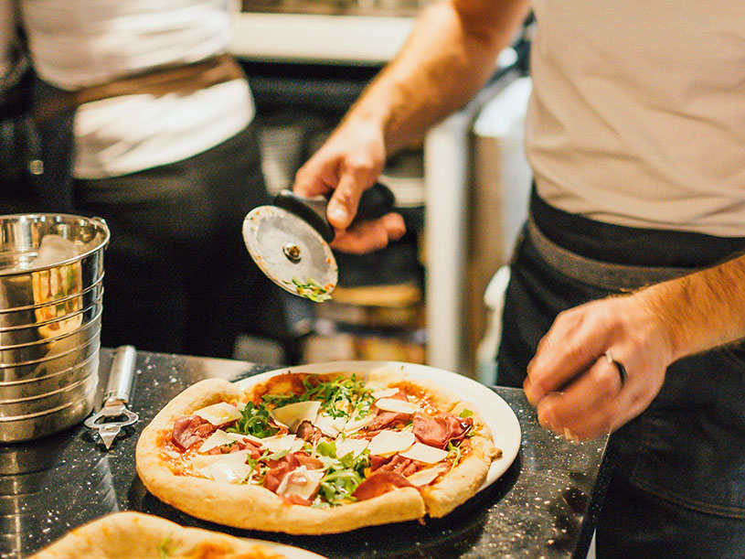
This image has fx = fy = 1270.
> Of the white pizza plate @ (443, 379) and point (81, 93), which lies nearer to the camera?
white pizza plate @ (443, 379)
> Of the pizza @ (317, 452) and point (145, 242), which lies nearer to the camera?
pizza @ (317, 452)
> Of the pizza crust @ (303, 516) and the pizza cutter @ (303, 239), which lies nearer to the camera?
pizza crust
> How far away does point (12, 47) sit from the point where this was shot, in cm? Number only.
159.4
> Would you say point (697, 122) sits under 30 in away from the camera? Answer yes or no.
No.
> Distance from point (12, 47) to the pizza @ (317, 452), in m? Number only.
0.811
